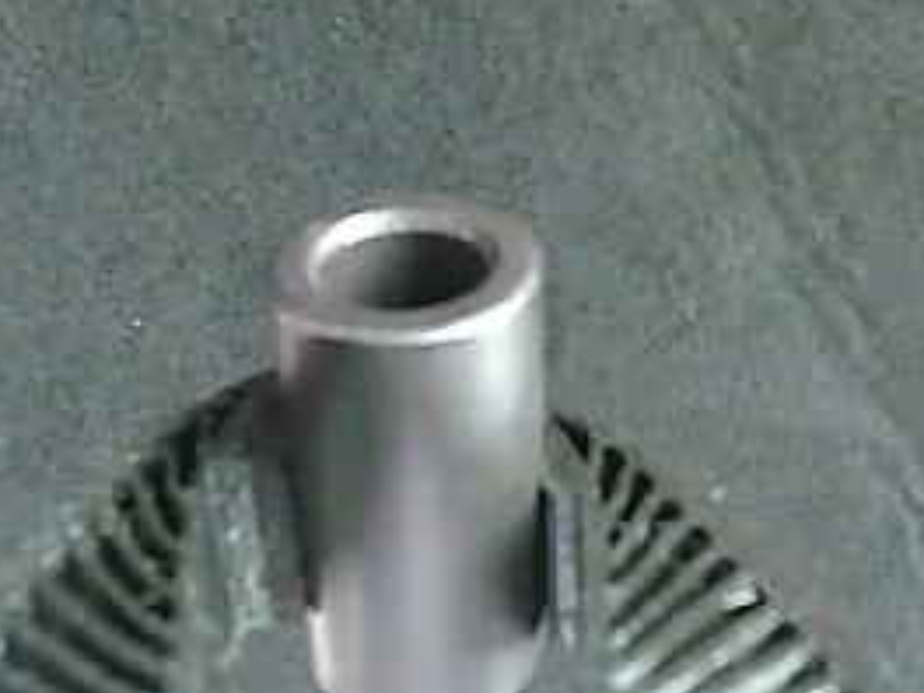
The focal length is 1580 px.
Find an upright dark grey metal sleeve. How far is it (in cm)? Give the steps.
Position in the image: (411, 390)
Edges: (285, 475), (547, 452)
Apparent size = √((547 - 285)² + (475 - 452)²) = 263 px
Physical size ≈ 2.0 cm
Depth = focal length · physical size / apparent size = 1580 · 2.0 / 263 = 12.0 cm
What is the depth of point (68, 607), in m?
0.101
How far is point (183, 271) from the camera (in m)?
0.286
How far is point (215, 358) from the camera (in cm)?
29.1
